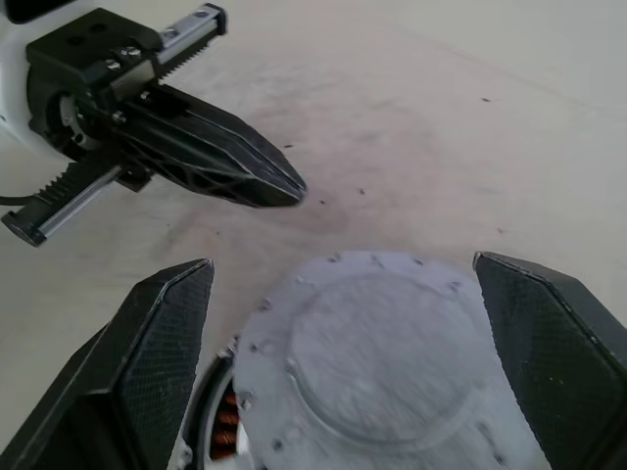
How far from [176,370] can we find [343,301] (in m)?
0.070

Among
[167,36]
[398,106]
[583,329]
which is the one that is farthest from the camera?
[398,106]

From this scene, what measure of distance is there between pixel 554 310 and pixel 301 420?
7.6 centimetres

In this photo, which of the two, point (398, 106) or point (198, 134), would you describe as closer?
point (198, 134)

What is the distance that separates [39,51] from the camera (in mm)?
128

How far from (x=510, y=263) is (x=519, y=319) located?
13mm

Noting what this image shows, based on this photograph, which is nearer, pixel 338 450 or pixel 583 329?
pixel 583 329

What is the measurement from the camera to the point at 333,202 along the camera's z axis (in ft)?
0.708

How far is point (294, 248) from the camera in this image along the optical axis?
199 mm

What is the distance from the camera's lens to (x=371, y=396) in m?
0.111

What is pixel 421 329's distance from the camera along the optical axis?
0.120m

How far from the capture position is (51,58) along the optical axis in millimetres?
127

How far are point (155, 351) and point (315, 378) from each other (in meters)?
0.062

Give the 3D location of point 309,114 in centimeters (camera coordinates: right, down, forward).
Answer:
(0.0, -8.5, 27.3)

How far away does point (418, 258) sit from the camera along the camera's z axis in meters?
0.146

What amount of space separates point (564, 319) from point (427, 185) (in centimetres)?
15.2

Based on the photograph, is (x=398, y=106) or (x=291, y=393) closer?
(x=291, y=393)

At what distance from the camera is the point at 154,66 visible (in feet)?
0.486

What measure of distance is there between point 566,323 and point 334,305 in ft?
0.252

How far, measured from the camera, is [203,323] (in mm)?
96

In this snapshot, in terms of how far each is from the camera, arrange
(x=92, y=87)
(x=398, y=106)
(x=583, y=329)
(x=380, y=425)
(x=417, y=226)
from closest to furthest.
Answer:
(x=583, y=329) → (x=380, y=425) → (x=92, y=87) → (x=417, y=226) → (x=398, y=106)

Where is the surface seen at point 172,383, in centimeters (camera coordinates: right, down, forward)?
(-2.6, 2.8, 7.3)

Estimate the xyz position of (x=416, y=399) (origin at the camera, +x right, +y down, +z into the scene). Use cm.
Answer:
(3.0, 4.6, 10.8)
